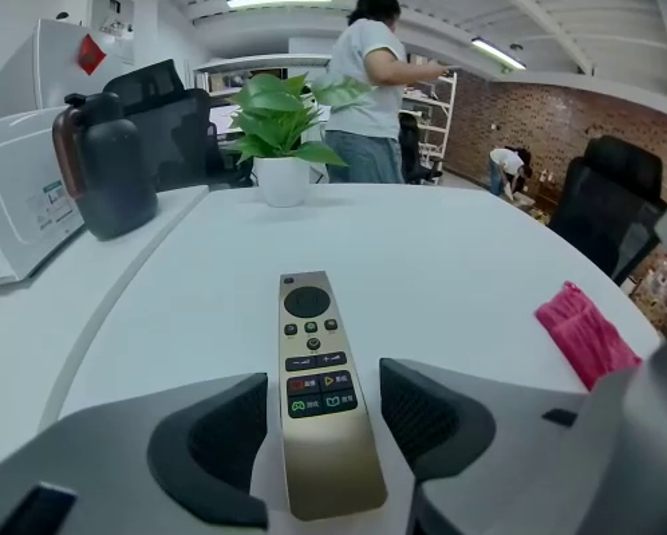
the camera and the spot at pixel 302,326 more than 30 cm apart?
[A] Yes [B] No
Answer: B
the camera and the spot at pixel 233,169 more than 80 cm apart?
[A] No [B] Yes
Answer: B
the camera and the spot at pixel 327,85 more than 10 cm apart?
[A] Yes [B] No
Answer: A
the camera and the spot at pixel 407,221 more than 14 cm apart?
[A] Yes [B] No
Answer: A
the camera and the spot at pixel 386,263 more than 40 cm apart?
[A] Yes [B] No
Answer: B
